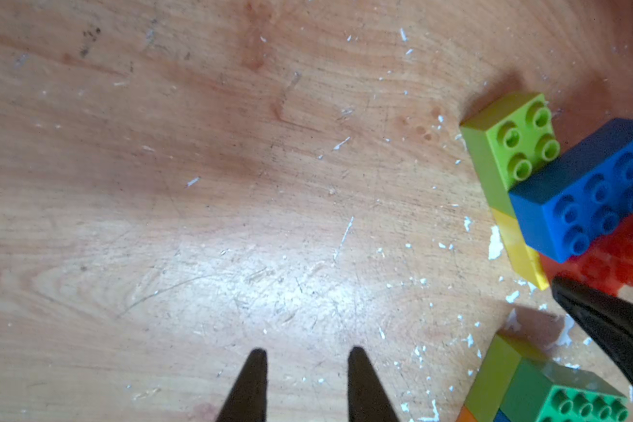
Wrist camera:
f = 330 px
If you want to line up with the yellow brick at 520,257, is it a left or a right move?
right

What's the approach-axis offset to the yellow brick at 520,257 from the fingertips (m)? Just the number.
0.079

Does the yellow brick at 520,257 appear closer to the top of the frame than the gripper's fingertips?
yes

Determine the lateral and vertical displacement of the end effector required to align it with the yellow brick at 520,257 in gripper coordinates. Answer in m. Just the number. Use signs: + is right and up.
[0.117, -0.027]

